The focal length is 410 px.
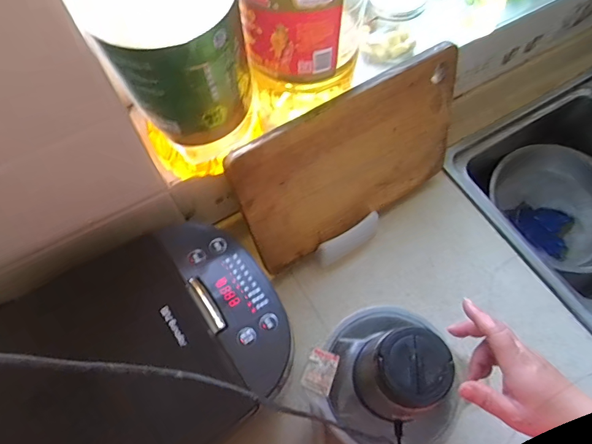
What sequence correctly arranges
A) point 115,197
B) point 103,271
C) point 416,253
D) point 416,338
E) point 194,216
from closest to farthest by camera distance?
point 416,338 → point 115,197 → point 103,271 → point 194,216 → point 416,253

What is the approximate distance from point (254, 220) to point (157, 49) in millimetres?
280

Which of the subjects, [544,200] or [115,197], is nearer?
[115,197]

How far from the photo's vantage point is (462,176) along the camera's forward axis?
808 mm

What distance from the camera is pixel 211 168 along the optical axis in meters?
0.55

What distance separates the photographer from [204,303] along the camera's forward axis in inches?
18.64

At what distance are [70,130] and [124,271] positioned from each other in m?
0.23

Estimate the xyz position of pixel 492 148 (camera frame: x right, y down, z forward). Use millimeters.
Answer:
(574, -216, 1187)

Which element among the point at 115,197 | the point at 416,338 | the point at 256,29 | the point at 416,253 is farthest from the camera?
the point at 416,253

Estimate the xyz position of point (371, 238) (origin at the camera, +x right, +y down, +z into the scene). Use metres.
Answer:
(0.135, 0.030, 0.733)

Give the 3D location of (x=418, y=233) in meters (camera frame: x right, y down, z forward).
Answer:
(0.225, 0.021, 0.752)

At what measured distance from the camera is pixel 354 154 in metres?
0.63

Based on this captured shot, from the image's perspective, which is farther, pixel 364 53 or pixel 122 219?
pixel 364 53

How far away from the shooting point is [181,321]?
59.9cm

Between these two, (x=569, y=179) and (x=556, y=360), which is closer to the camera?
(x=556, y=360)

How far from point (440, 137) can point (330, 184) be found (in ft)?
0.77

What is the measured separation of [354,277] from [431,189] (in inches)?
9.75

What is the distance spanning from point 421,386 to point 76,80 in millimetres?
425

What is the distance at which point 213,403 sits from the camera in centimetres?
58.6

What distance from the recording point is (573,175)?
0.98m

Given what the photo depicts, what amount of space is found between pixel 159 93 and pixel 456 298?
0.58 m

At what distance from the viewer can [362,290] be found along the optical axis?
2.360ft

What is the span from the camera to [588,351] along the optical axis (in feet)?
2.21
